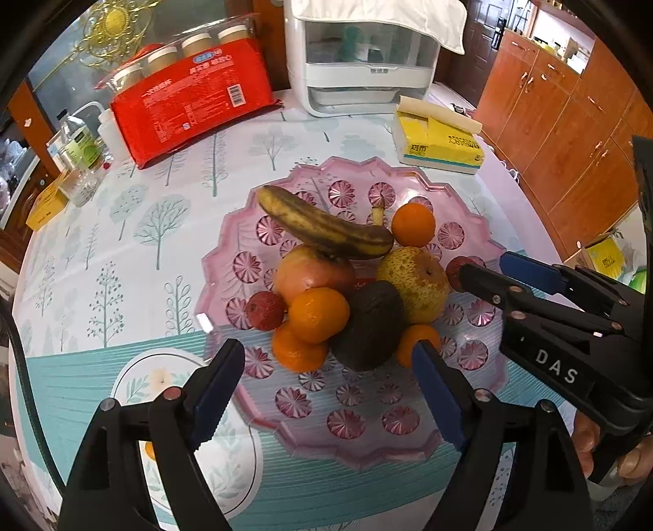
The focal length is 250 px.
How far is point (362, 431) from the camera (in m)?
0.154
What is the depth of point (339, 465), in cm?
18.3
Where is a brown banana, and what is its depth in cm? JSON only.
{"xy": [323, 226], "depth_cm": 18.1}
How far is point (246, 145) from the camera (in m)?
0.353
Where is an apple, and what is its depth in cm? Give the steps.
Pixel: (312, 271)
Edge pixels: (274, 280), (349, 262)
Size in pixels = √((349 - 274)² + (280 - 262)²) = 77 px
Real size ≈ 6.3 cm
Depth = focal length · real size / size in pixels = 250 · 6.3 / 77 = 20.5 cm
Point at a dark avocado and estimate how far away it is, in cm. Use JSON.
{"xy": [370, 325], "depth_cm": 16.9}
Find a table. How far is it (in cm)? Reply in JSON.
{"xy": [172, 195], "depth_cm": 31.2}
